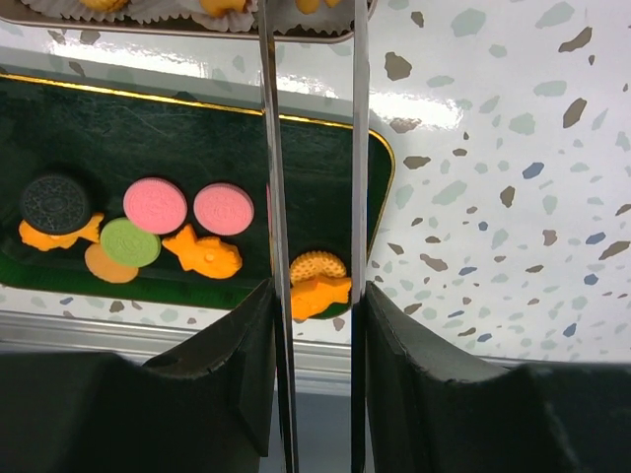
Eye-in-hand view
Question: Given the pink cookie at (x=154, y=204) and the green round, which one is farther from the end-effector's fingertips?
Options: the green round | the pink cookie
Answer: the green round

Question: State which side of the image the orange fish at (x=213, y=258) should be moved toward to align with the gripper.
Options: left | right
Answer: right

